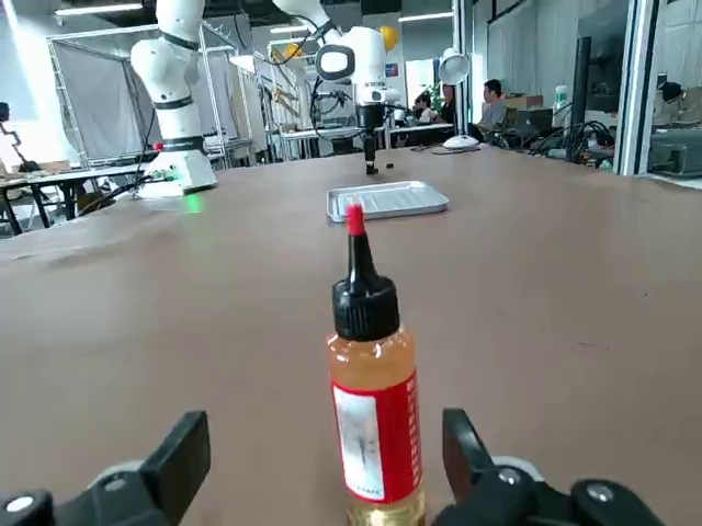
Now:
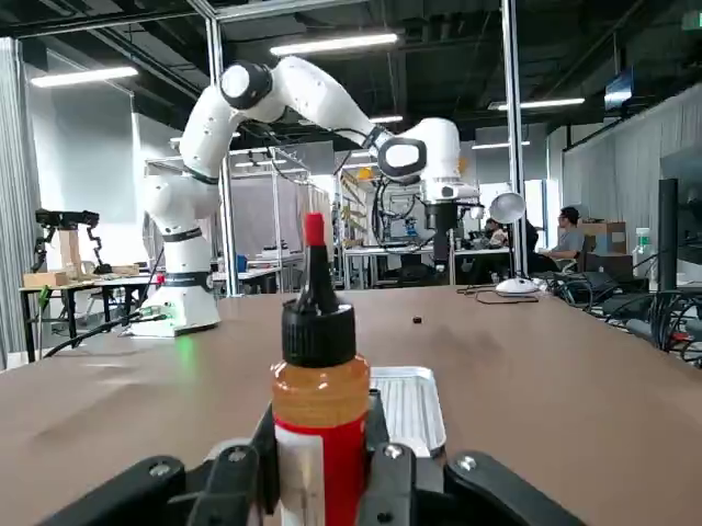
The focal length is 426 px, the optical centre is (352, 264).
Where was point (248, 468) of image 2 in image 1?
on the gripper
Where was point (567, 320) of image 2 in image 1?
[505, 156]
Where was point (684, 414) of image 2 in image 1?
[584, 183]
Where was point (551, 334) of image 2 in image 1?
[495, 164]
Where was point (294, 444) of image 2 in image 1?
moved
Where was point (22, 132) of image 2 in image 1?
out of view
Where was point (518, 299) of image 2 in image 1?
[464, 150]
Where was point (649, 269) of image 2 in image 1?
[565, 117]
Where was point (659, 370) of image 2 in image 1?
[570, 170]
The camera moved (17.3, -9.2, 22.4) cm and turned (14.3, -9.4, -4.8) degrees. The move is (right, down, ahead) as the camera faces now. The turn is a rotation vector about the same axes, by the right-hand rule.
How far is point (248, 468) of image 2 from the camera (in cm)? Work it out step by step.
Match in image 1: it moves with the camera, so can't triangulate
Depth by eye ~ 10.4 cm
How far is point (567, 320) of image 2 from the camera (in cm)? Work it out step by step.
Match in image 1: (505, 156)
Lens distortion: small
Corrected for the turn = (505, 156) rotated by (-14.3, 9.4, 4.8) degrees = (589, 277)
Parallax in y = 277 - 320 = -43 px
Pixels from centre = 277 - 264 = 13 px
Depth = (focal length * move down - pixels from centre * move ahead) / parallax = (426 * (-9.2) - 13 * 22.4) / (-43) = (-3919.2 - 291.2) / (-43) = -4210.4 / (-43) = 97.9 cm
